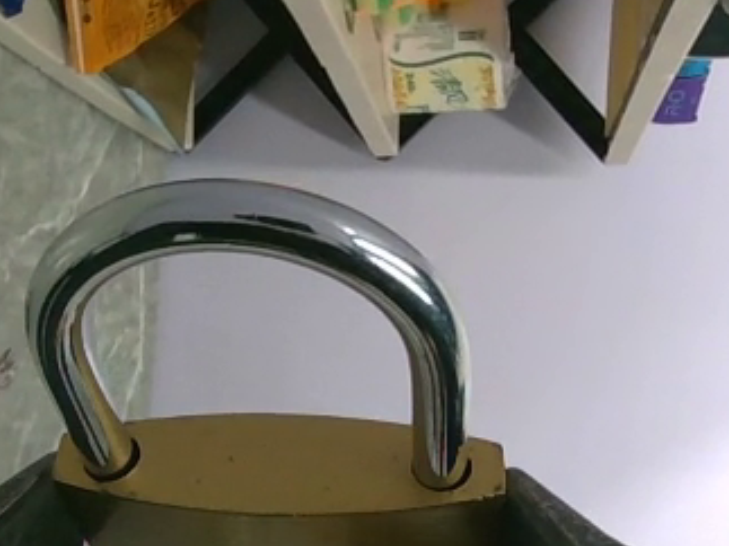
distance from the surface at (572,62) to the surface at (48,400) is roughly 21.5 inches
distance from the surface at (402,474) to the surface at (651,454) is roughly 28.8 inches
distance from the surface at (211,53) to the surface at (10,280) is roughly 14.5 inches
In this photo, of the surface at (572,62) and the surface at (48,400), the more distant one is the surface at (572,62).
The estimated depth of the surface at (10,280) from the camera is 23.7 inches.
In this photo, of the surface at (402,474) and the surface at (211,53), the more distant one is the surface at (211,53).
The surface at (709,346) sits 31.5 inches from the camera.
